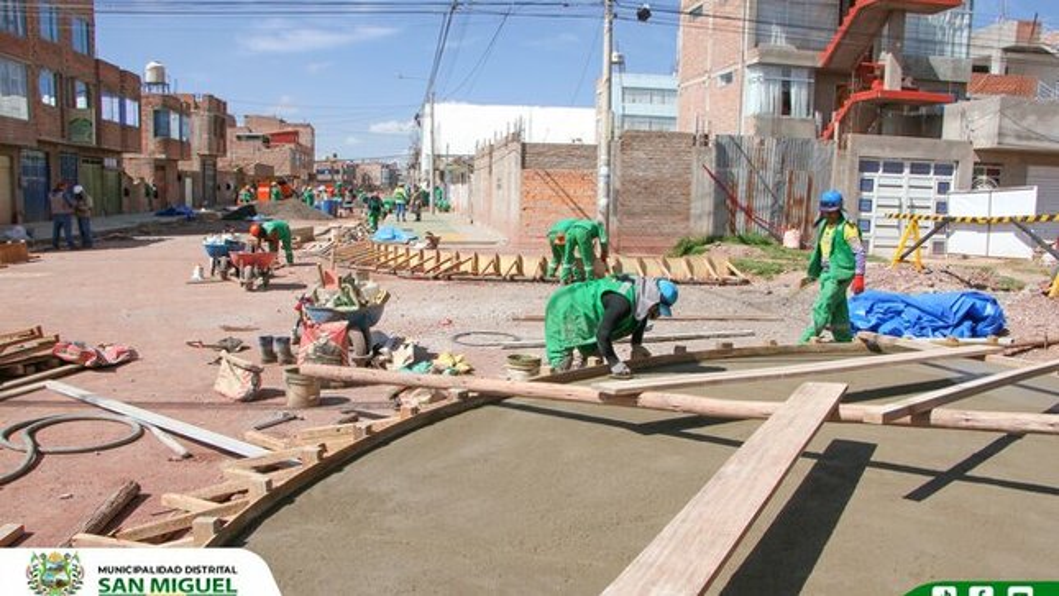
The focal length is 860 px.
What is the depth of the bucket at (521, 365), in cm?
592.4
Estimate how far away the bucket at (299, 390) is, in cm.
653.1
